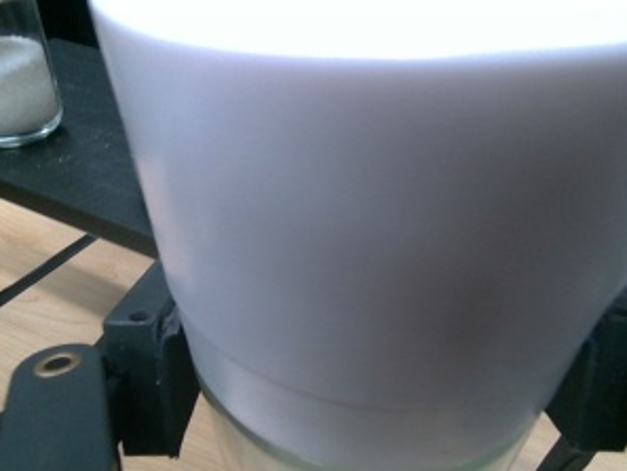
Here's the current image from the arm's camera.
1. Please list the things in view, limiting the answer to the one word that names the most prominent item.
Cup
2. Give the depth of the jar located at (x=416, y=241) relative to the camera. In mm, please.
43 millimetres
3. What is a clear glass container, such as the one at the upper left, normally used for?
It is normally used for holding or storing contents.
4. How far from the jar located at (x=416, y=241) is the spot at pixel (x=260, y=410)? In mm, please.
38 millimetres
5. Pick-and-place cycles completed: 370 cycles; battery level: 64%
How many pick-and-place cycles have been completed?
A total of 370 cycles have been completed.
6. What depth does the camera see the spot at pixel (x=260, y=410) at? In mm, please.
67 millimetres
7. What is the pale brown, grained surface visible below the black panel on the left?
A wood-grain surface
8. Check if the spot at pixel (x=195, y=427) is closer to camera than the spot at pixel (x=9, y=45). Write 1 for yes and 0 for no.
0
